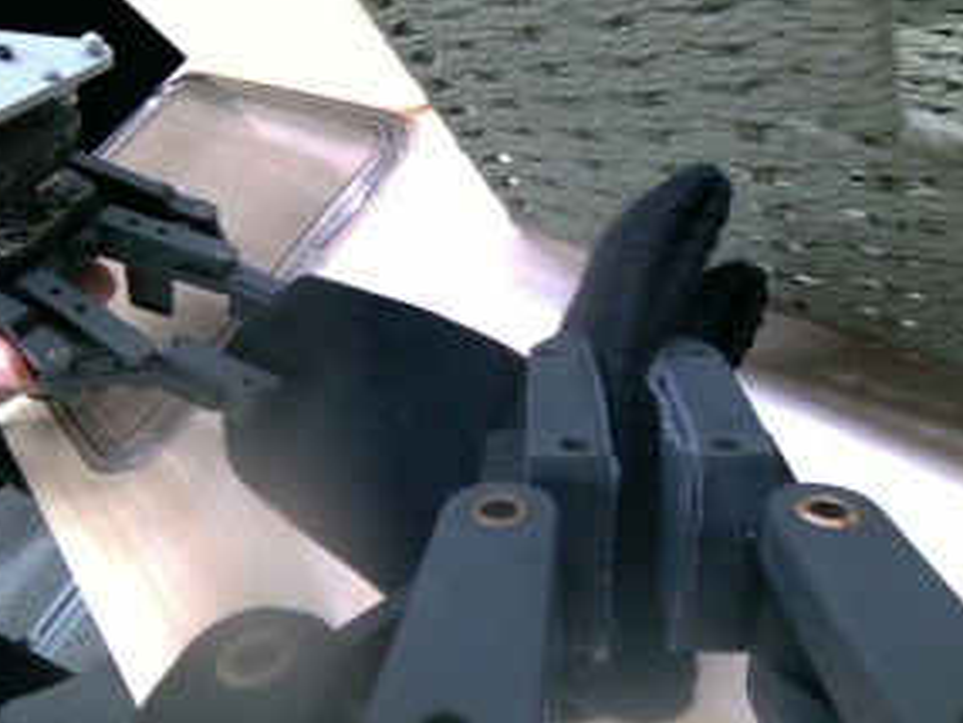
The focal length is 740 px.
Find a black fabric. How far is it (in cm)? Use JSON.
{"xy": [363, 447], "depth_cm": 22.8}
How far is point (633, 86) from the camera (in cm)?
16.2
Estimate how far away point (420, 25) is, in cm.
19.5
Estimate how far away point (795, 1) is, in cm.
11.7
